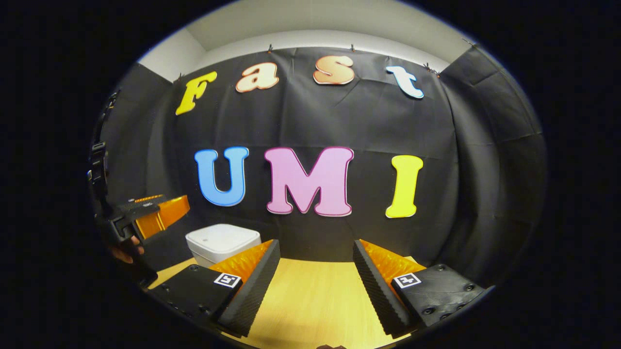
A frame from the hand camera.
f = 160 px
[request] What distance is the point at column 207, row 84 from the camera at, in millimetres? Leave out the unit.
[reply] 588
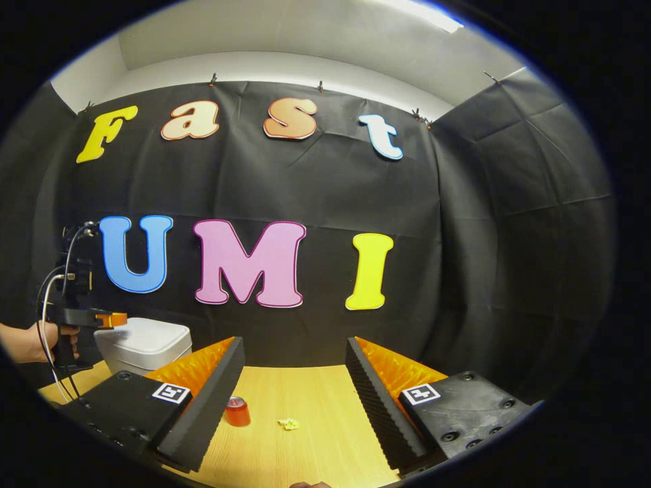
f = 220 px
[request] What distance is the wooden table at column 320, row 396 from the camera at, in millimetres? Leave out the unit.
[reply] 543
